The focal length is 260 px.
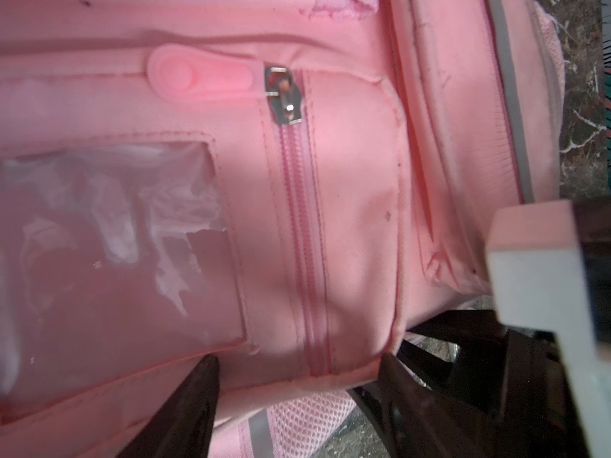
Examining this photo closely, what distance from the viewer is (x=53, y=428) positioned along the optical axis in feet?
0.263

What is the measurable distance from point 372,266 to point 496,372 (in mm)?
74

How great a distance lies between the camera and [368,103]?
0.094 metres

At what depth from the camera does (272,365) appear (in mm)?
104

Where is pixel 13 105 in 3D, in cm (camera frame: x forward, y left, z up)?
(6.1, 7.3, 2.9)

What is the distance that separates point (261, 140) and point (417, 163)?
7.3 centimetres

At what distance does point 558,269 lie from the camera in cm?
6.8

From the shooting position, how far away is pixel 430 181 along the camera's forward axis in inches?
4.67

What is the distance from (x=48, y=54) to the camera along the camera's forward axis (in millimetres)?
61

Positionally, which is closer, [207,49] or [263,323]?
[207,49]

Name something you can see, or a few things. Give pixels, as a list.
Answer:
- clear window pocket [88, 254]

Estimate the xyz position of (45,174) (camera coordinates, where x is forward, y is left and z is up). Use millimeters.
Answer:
(70, 74, 14)

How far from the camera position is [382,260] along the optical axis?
4.31 inches

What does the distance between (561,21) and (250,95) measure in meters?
0.516

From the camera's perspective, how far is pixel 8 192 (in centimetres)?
6.8

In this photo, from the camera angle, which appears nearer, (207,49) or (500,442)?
(207,49)

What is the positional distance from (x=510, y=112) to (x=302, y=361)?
158 millimetres
